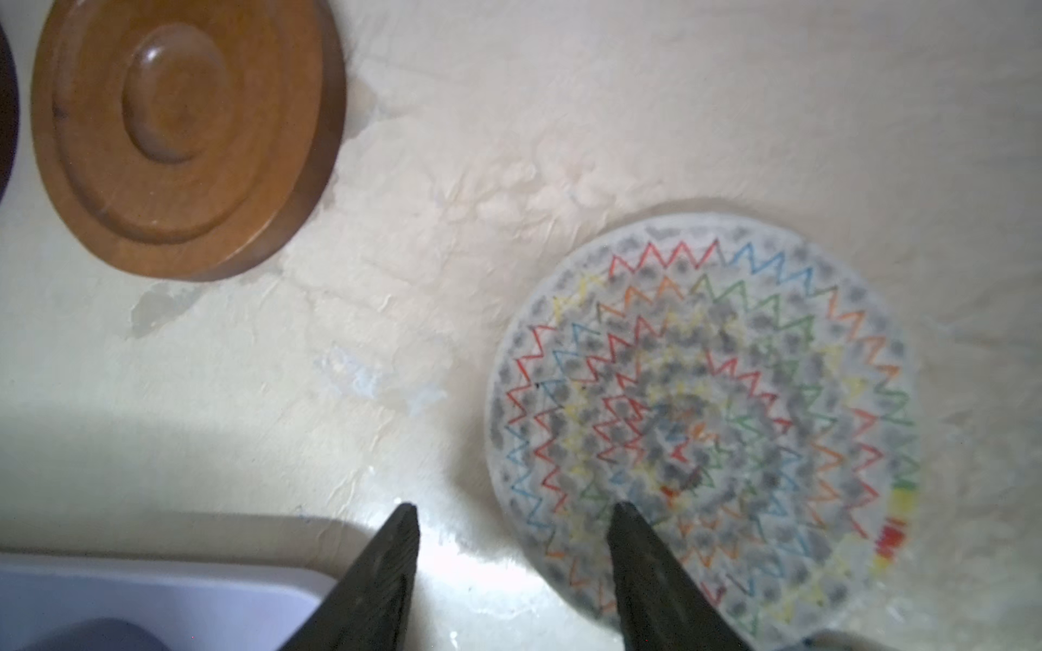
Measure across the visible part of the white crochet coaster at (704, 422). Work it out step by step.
Actual span ≈ 10.8 cm
Opposite edges: (487, 394), (918, 458)
Span in the image = √((918 - 487)² + (458 - 394)²) = 436 px
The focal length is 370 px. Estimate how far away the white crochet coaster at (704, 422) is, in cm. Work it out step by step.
Distance from the camera = focal length · actual span / span in the image = 370 · 10.8 / 436 = 9.2 cm
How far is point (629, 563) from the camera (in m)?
0.081
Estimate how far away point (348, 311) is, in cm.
11.6
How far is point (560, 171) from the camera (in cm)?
10.3
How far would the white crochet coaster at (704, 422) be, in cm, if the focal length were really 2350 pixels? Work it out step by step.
Distance from the camera = focal length · actual span / span in the image = 2350 · 10.8 / 436 = 58.2 cm
